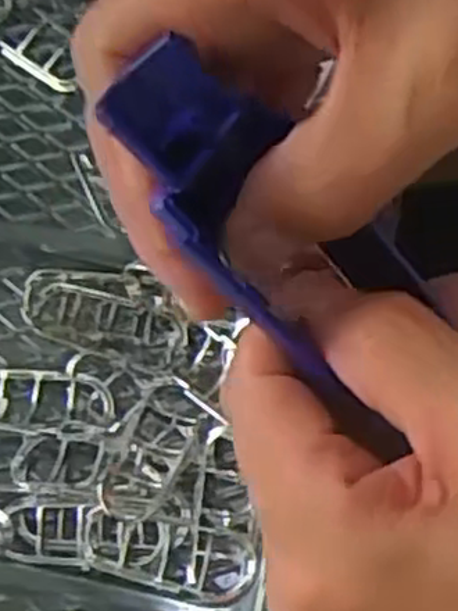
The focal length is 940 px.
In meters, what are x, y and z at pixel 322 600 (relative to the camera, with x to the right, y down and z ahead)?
(0.019, 0.060, 0.187)

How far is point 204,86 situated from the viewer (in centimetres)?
20.0

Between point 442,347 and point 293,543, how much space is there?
0.168 ft

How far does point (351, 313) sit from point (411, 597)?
2.46 inches

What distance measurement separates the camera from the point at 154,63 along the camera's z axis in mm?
199

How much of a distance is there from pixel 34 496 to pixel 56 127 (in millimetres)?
133

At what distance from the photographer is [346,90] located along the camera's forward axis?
191 millimetres

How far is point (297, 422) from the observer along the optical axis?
205mm

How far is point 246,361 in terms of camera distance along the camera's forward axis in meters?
0.216

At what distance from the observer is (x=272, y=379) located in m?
0.213

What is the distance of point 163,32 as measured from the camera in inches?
7.74

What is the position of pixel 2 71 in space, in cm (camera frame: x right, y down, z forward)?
(-8.2, -8.5, 35.1)

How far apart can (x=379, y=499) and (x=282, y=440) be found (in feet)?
0.079

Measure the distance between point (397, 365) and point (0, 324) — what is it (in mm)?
169

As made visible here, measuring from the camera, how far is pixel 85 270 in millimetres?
314

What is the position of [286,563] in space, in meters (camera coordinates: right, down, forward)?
(0.012, 0.053, 0.192)

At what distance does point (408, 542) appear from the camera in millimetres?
184
